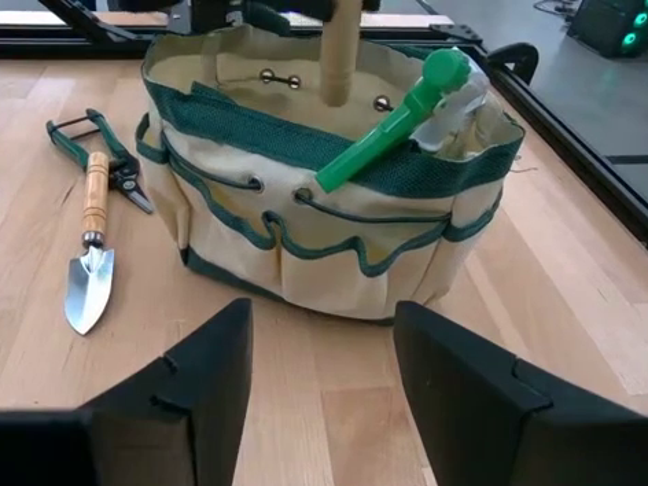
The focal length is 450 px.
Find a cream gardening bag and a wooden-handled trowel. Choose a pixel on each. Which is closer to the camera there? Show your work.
Cream gardening bag: at (354, 249), depth ≈ 23.4 cm
Wooden-handled trowel: at (89, 276), depth ≈ 30.9 cm
Depths: 23.4 < 30.9
Answer: cream gardening bag
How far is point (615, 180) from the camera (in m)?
0.401
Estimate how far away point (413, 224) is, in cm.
21.8
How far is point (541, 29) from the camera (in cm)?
327.5
